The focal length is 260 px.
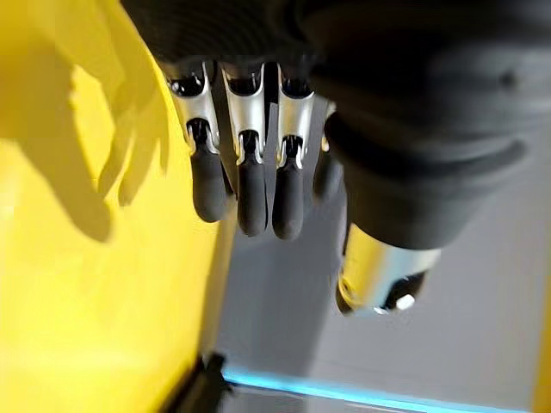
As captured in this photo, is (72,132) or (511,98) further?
(72,132)

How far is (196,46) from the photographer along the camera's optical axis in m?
0.071

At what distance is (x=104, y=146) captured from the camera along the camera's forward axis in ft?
0.472

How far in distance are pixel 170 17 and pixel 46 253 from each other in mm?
116

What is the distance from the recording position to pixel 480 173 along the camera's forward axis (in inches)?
2.37

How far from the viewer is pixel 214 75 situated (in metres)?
0.106

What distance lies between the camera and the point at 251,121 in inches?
4.58

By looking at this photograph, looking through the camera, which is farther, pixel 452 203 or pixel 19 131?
pixel 19 131

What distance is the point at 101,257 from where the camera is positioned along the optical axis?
154 mm

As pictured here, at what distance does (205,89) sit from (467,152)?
9.4cm

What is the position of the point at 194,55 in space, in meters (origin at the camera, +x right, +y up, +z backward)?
(-0.026, 0.046, -0.076)

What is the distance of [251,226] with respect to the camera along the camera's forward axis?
126 millimetres

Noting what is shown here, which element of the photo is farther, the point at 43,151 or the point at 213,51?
the point at 43,151

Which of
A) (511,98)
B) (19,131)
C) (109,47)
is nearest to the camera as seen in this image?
(511,98)

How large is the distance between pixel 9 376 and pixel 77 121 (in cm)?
11.5

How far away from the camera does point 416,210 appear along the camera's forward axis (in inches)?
2.51

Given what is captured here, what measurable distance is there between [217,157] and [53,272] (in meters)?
0.095

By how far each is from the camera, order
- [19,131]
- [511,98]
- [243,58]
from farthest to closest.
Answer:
[19,131]
[243,58]
[511,98]

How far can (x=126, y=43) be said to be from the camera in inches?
5.81

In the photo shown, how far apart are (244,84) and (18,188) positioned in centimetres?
9.7

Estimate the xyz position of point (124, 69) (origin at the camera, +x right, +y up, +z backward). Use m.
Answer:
(-0.091, 0.083, -0.150)

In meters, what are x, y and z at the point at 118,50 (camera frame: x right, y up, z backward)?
(-0.090, 0.090, -0.143)

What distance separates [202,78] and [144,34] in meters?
0.030
